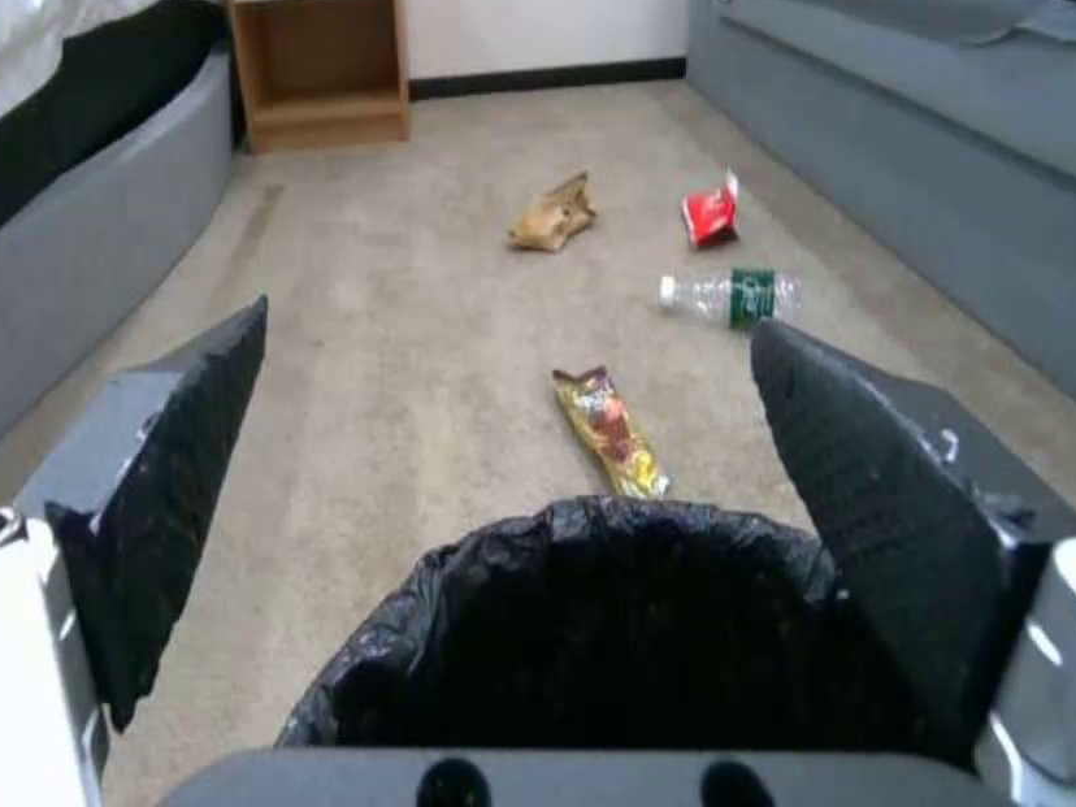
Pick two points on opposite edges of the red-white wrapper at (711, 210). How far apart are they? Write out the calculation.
Real size ≈ 9.4 cm
Edge pixels: (684, 217), (737, 204)
Apparent size = √((737 − 684)² + (217 − 204)²) = 55 px
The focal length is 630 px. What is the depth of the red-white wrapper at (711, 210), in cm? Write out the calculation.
Depth = focal length × real size ÷ apparent size = 630 × 9.4 ÷ 55 = 107.7 cm
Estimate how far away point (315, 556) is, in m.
0.621
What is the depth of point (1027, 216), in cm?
74.5
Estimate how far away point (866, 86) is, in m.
1.014
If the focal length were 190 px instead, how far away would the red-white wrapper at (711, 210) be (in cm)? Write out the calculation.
Depth = focal length × real size ÷ apparent size = 190 × 9.4 ÷ 55 = 32.5 cm
